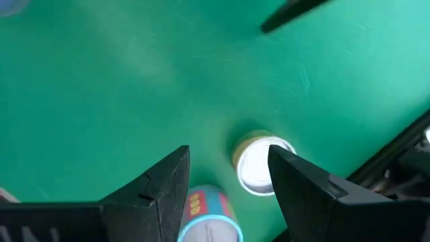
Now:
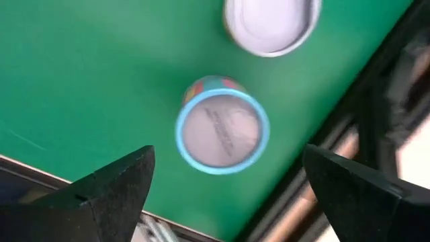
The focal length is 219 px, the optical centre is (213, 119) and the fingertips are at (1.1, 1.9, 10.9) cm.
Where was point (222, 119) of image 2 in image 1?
[211, 233]
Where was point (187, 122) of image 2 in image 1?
[188, 231]
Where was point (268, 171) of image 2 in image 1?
out of view
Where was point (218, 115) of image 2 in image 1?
[210, 230]
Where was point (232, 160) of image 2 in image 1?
out of view
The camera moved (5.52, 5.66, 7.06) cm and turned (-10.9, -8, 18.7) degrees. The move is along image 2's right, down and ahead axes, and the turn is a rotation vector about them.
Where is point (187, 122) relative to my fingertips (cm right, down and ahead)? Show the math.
Same point in image 1: (188, 231)
Lens distortion: small
Corrected for the turn = (188, 231) rotated by (10.9, 8, -18.7) degrees = (247, 181)
Shift in x = 247 − 187 = 60 px
Pixels from centre = 247 − 213 = 34 px
Depth = (focal length × move right − pixels from centre × move ahead) / shift = (219 × 5.52 − 34 × 7.06) / 60 = (1208.88 − 240.04) / 60 = 968.84 / 60 = 16.1 cm
Right of the camera = (x − centre x) × depth / focal length = (187 − 213) × 16.1 / 219 = -1.9 cm
Down from the camera = (y − centre y) × depth / focal length = (122 − 119) × 16.1 / 219 = 0.2 cm
Offset = (right, down, depth) − fingertips = (-1.9, 0.2, 16.1) − (1.1, 1.9, 10.9) = (-3.0, -1.7, 5.2) cm
Would the fingertips close on that exact spot? no
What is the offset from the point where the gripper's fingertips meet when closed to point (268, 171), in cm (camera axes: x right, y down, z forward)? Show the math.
Same point in image 1: out of view, so can't triangulate
Estimated depth ≈ 24.1 cm
Right of the camera = (x − centre x) × depth / focal length = (268 − 213) × 24.1 / 219 = 6.1 cm
Down from the camera = (y − centre y) × depth / focal length = (171 − 119) × 24.1 / 219 = 5.7 cm
Offset = (right, down, depth) − fingertips = (6.1, 5.7, 24.1) − (1.1, 1.9, 10.9) = (5.0, 3.8, 13.2) cm
Would the fingertips close on that exact spot? no
